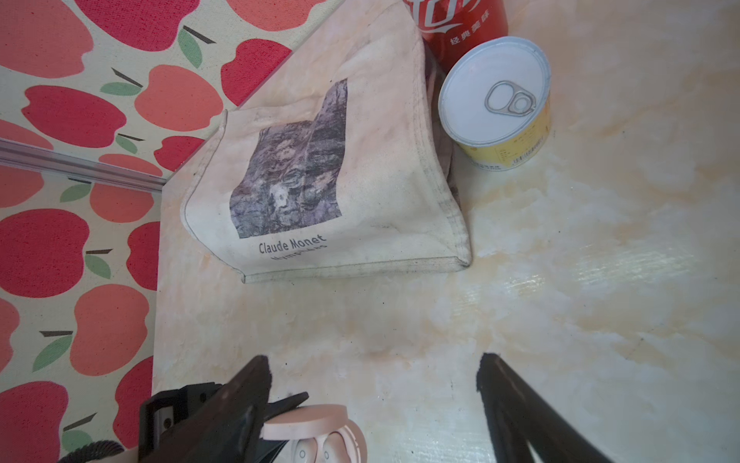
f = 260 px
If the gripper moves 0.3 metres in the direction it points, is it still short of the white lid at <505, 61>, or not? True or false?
false
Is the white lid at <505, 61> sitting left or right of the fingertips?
right
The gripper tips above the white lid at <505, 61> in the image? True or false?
false
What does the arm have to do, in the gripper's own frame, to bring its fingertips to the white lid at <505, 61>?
right by 0.093 metres, up by 0.101 metres, forward by 0.151 metres
